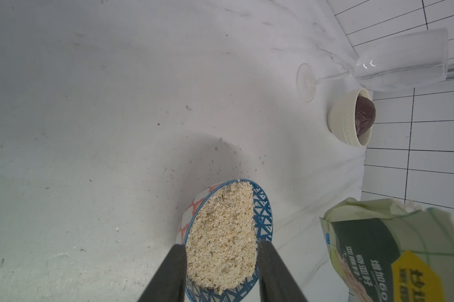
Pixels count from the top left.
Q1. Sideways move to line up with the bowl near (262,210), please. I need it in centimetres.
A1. 6.0 cm right

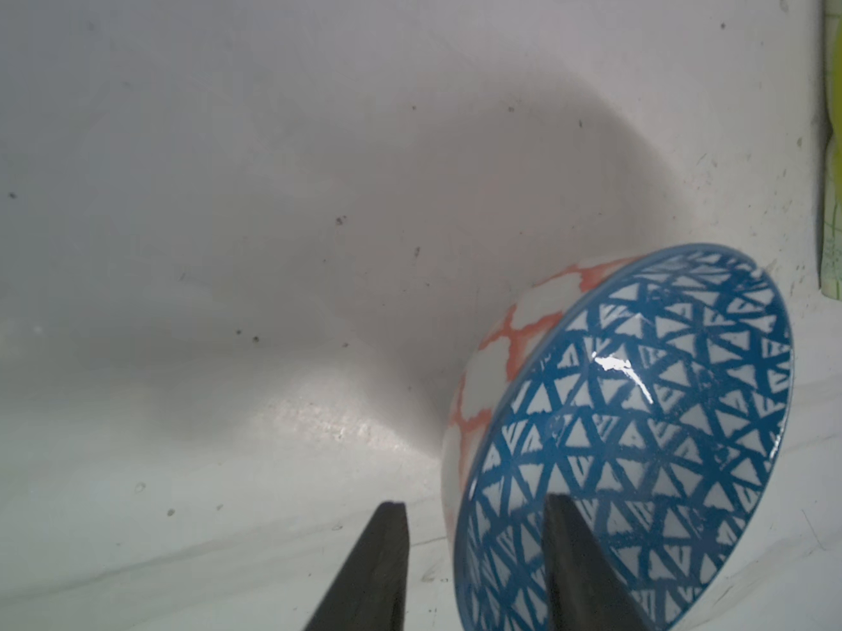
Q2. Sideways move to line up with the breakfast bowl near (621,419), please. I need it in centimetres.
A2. 6.4 cm right

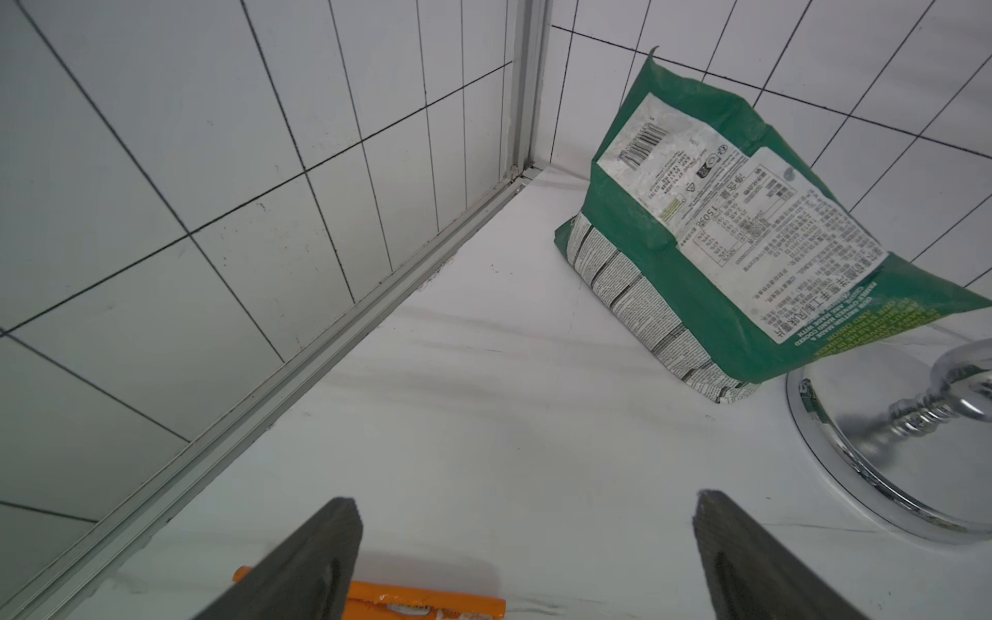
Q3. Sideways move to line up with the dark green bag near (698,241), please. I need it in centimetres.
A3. 13.6 cm right

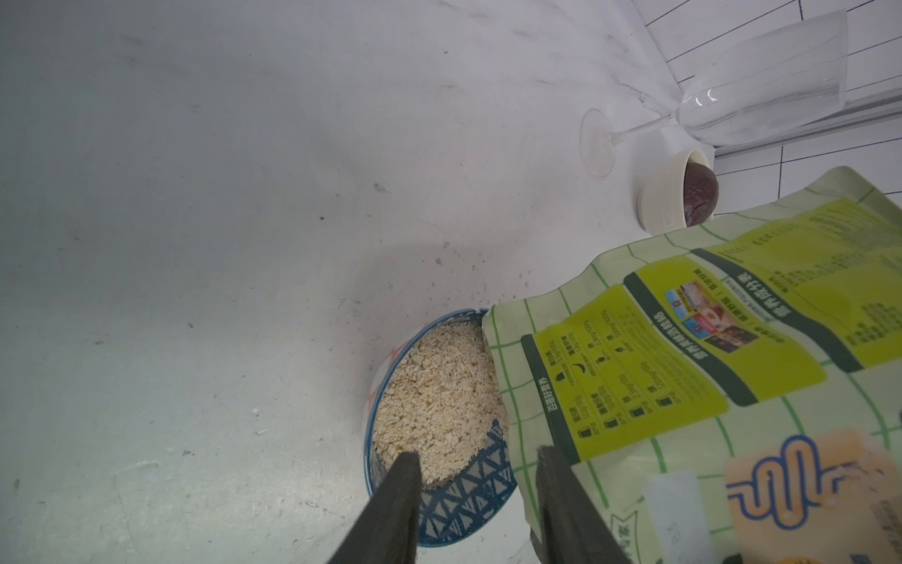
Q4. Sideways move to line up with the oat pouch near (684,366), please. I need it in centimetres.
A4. 9.5 cm right

